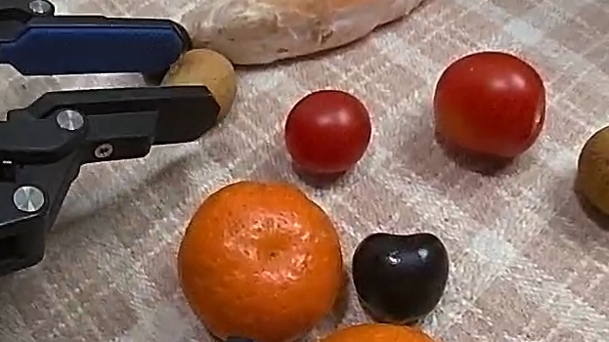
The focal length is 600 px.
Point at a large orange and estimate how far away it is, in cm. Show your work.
Pixel: (257, 248)
Edge pixels: (214, 193), (306, 332)
Span in pixels = sqrt((306 - 214)**2 + (332 - 193)**2) = 167 px
Real span ~ 4.0 cm
Depth = focal length * real span / span in pixels = 600 * 4.0 / 167 = 14.4 cm
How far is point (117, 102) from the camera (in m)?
0.145
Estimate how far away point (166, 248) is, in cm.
16.9
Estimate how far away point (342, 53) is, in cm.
20.5
